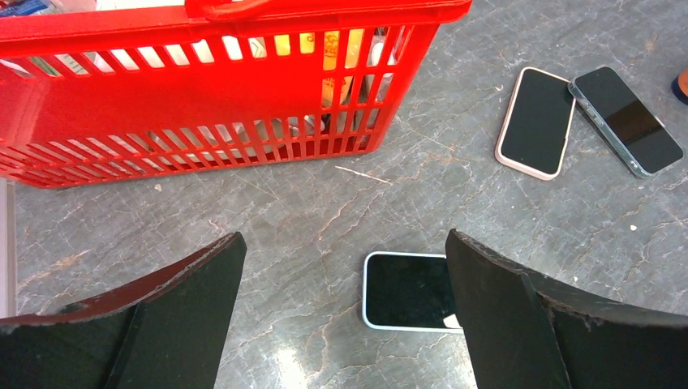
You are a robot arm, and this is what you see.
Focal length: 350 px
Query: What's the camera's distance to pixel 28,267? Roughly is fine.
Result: 0.36 meters.
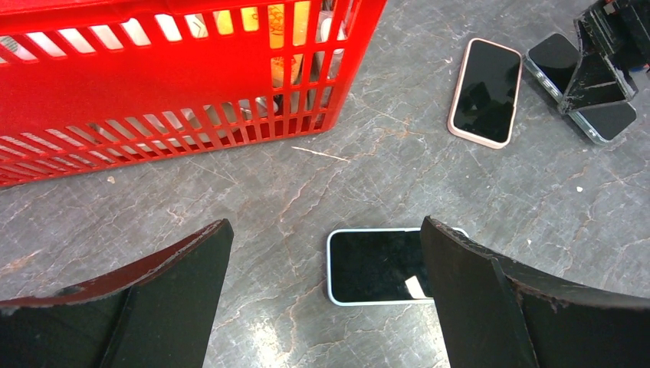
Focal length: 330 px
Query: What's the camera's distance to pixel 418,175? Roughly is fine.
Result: 0.38 meters.
